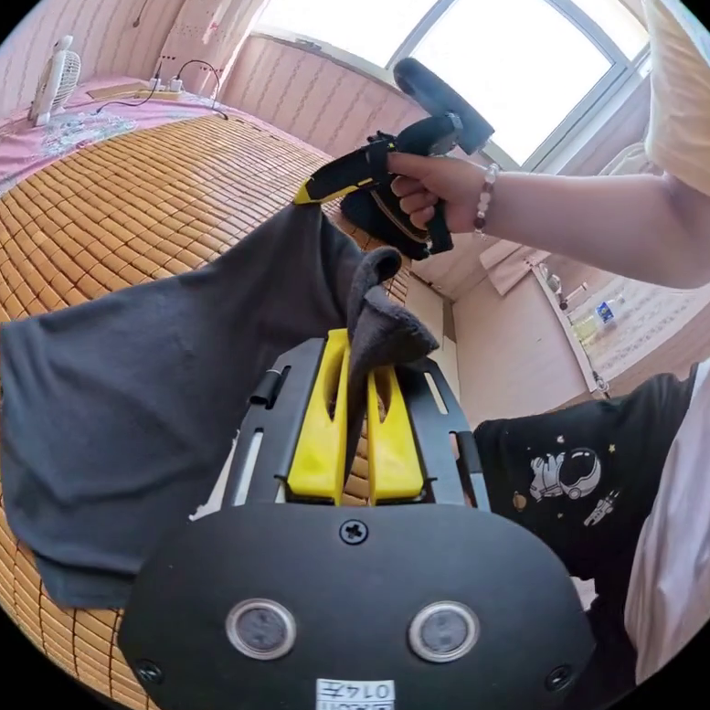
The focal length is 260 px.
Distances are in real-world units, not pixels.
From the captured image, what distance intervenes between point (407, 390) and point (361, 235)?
0.53 meters

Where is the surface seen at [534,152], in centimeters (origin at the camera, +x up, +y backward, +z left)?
(109.1, -91.9, -98.9)

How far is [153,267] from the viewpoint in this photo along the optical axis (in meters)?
0.26

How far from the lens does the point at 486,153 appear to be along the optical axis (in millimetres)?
1008

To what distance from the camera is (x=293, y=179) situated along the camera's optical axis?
1.783ft

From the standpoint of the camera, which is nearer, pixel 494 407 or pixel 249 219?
pixel 249 219

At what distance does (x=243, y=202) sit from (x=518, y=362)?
122.3 centimetres

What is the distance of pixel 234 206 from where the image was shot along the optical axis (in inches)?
15.39

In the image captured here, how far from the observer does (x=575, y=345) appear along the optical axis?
2.689 feet

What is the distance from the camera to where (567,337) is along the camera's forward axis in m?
0.86

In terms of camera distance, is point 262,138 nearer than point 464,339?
Yes

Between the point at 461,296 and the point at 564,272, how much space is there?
29.58 inches

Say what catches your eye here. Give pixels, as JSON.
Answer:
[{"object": "gray short sleeve", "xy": [160, 395]}]

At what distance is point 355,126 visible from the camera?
990 mm

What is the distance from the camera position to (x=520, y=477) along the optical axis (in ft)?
0.73

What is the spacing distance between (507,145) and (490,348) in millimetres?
1155

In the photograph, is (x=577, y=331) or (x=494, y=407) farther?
(x=494, y=407)

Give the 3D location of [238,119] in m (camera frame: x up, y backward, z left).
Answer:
(0.800, -0.601, 0.416)
